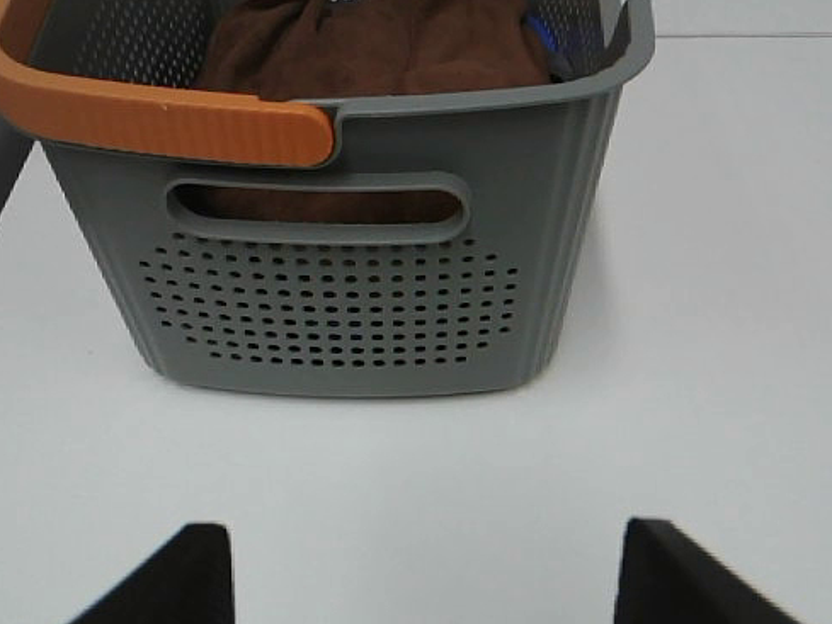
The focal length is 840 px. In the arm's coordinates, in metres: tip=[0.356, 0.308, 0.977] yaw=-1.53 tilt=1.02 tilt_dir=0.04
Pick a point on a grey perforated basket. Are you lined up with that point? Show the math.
Grey perforated basket: at (341, 296)
Where the gripper would land if it went straight down: below the picture
Offset right in the picture ≈ -0.033 m
Offset up in the picture ≈ 0.204 m
Picture right, in the arm's axes = (cos(yaw), sin(yaw)) = (cos(-1.53), sin(-1.53)) = (0.041, -0.999)
Picture up, in the arm's axes = (-sin(yaw), cos(yaw)) = (0.999, 0.041)
Move = offset right × picture right + offset up × picture up = -0.033 × (0.041, -0.999) + 0.204 × (0.999, 0.041) = (0.202, 0.041) m
New position = tip + move = (0.356, 0.308) + (0.202, 0.041) = (0.558, 0.349) m
Length of the move = √(0.202² + 0.041²) = 0.206 m
Lined up (within 0.02 m)? 0.206 ≥ 0.02, so no
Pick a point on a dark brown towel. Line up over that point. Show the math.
Dark brown towel: at (376, 51)
Where the gripper would land if it went straight down: below the picture
Offset right in the picture ≈ -0.023 m
Offset up in the picture ≈ 0.390 m
Picture right, in the arm's axes = (cos(yaw), sin(yaw)) = (cos(-1.53), sin(-1.53)) = (0.041, -0.999)
Picture up, in the arm's axes = (-sin(yaw), cos(yaw)) = (0.999, 0.041)
Move = offset right × picture right + offset up × picture up = -0.023 × (0.041, -0.999) + 0.390 × (0.999, 0.041) = (0.389, 0.039) m
New position = tip + move = (0.356, 0.308) + (0.389, 0.039) = (0.745, 0.347) m
Length of the move = √(0.389² + 0.039²) = 0.391 m
Already lined up (within 0.02 m)? 0.391 ≥ 0.02, so no
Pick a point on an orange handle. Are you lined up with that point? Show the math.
Orange handle: at (136, 118)
Where the gripper would land if it went straight down: below the picture
Offset right in the picture ≈ -0.101 m
Offset up in the picture ≈ 0.204 m
Picture right, in the arm's axes = (cos(yaw), sin(yaw)) = (cos(-1.53), sin(-1.53)) = (0.041, -0.999)
Picture up, in the arm's axes = (-sin(yaw), cos(yaw)) = (0.999, 0.041)
Move = offset right × picture right + offset up × picture up = -0.101 × (0.041, -0.999) + 0.204 × (0.999, 0.041) = (0.200, 0.109) m
New position = tip + move = (0.356, 0.308) + (0.200, 0.109) = (0.556, 0.417) m
Length of the move = √(0.200² + 0.109²) = 0.228 m
Lined up (within 0.02 m)? 0.228 ≥ 0.02, so no
